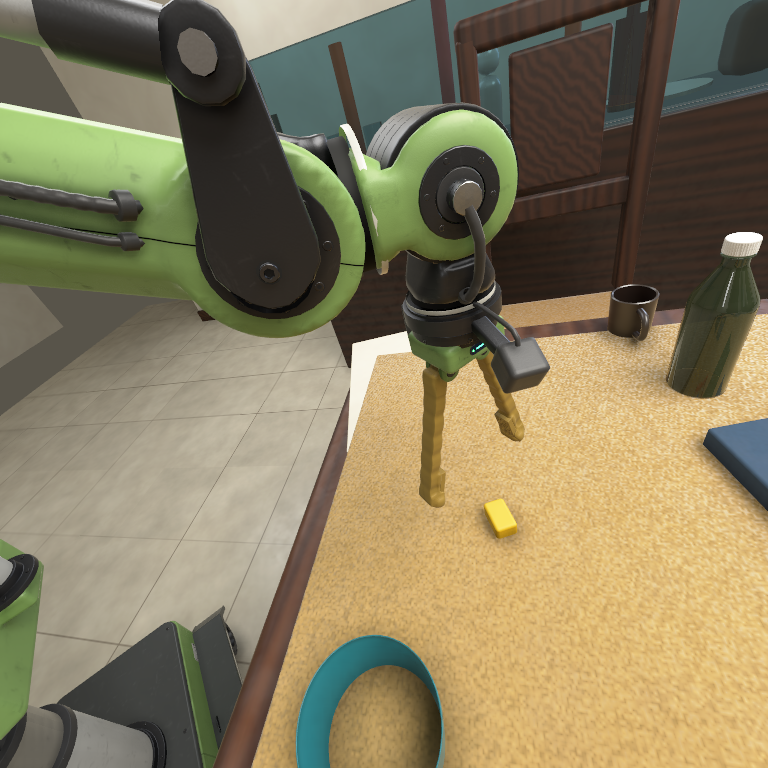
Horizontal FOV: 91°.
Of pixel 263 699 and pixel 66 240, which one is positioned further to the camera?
pixel 263 699

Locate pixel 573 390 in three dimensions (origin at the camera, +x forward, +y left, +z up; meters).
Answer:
(0.595, -0.300, -0.010)

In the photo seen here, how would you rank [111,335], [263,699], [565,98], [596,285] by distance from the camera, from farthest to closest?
[111,335], [596,285], [565,98], [263,699]

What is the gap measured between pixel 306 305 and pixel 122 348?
402.5 centimetres

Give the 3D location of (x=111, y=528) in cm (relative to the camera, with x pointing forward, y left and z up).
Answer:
(172.5, 125.2, -66.4)

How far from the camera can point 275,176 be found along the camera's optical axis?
14.7 centimetres

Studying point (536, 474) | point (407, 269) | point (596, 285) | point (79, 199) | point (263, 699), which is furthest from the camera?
point (596, 285)

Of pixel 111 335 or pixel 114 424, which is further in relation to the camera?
pixel 111 335

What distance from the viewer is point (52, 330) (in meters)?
4.351

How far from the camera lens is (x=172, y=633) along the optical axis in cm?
102.7

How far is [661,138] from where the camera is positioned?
1.348 metres

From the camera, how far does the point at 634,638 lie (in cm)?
34.1

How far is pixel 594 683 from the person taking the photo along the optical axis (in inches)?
12.74

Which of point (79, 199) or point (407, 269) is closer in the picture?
point (79, 199)

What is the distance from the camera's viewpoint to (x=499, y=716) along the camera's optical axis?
322 millimetres

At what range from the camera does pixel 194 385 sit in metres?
2.584

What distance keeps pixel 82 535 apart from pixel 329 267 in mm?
2192

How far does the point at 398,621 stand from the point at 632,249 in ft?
4.597

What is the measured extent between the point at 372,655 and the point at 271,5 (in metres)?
2.929

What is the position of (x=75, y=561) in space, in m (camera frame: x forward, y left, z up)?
(1.624, 1.335, -0.768)

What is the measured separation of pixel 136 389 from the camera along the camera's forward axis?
9.010 feet

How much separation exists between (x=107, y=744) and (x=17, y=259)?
100.3cm

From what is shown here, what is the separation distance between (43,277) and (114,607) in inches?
68.14
